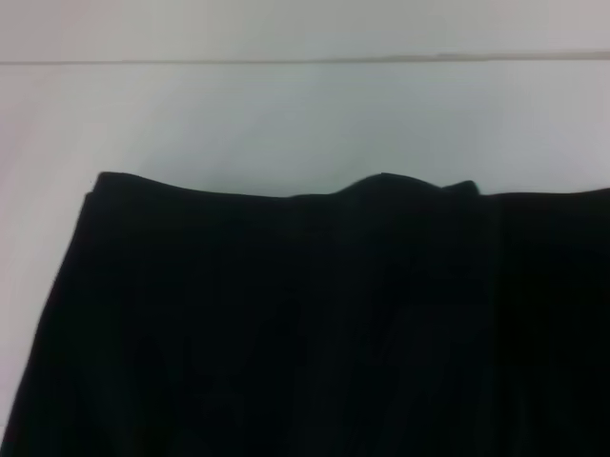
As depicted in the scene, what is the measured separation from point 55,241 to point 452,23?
288mm

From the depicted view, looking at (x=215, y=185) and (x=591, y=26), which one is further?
(x=215, y=185)

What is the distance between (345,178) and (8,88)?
1.242 ft

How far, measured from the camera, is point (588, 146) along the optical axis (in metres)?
0.264

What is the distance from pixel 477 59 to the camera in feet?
1.037

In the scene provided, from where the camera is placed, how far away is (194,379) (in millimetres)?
271

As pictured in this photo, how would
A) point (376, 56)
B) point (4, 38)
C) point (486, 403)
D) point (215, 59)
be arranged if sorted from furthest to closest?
point (4, 38), point (215, 59), point (376, 56), point (486, 403)

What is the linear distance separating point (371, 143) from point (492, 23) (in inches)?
3.74

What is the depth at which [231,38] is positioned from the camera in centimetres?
42.0

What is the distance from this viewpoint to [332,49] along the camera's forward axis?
367 millimetres

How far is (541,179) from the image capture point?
0.265 metres

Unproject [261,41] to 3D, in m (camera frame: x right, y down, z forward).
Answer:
(-0.034, -0.131, 0.403)

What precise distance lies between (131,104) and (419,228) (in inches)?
10.33

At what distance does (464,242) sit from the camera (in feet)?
0.865

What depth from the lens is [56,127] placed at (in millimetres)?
462

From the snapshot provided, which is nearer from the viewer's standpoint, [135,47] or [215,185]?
[215,185]

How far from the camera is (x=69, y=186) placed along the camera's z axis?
16.39 inches

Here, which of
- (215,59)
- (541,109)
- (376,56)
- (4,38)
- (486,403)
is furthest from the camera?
(4,38)

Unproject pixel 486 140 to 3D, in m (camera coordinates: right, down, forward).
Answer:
(0.087, -0.045, 0.288)

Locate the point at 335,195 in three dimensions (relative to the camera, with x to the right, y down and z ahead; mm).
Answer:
(13, -18, 305)

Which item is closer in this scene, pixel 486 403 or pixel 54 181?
pixel 486 403

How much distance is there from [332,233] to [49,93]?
32.9 cm

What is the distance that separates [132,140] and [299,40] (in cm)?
13.7
